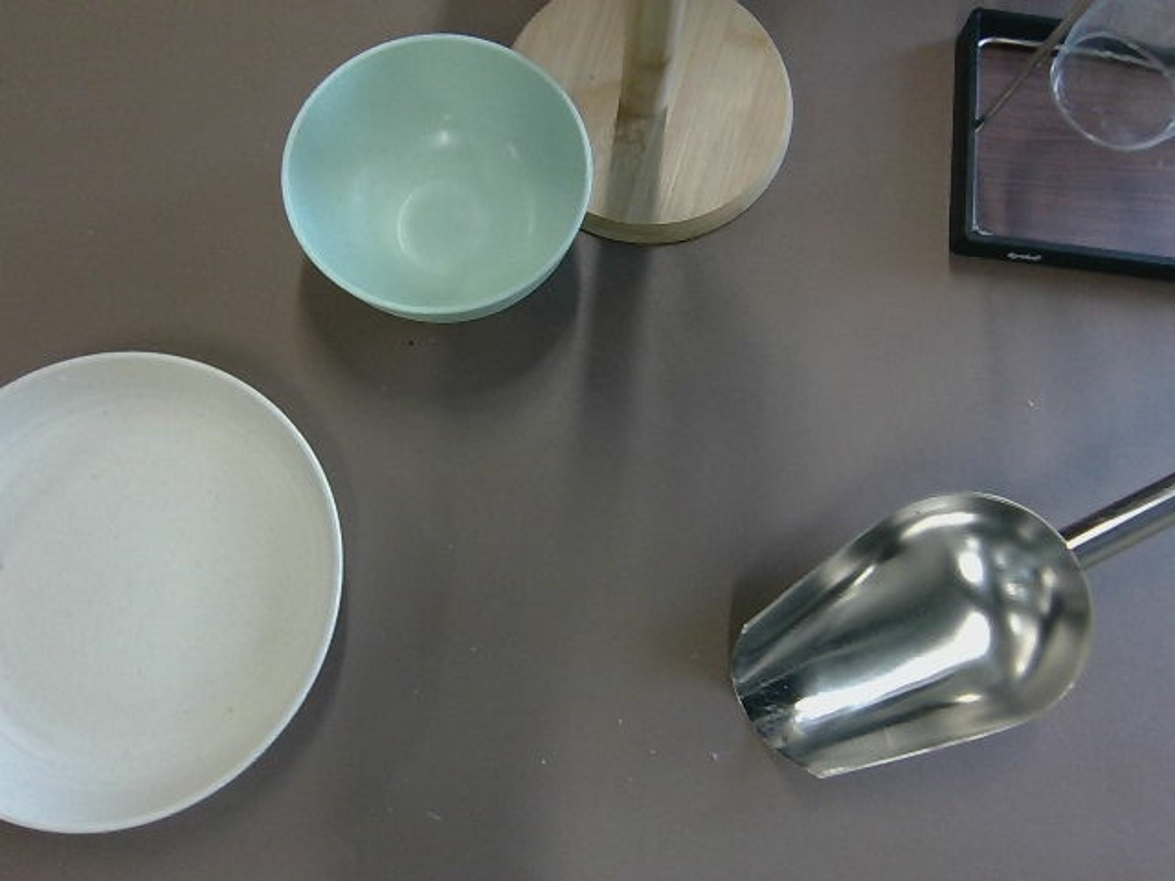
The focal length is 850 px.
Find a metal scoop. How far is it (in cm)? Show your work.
Position in the image: (940, 632)
Edges: (931, 498), (995, 731)
Apparent size = √((995 - 931)² + (731 - 498)²) = 242 px
True size ≈ 10.0 cm
Depth = focal length · true size / apparent size = 850 · 10.0 / 242 = 35.1 cm
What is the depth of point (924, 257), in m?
0.428
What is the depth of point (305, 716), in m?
0.377
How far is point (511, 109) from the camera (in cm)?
40.0
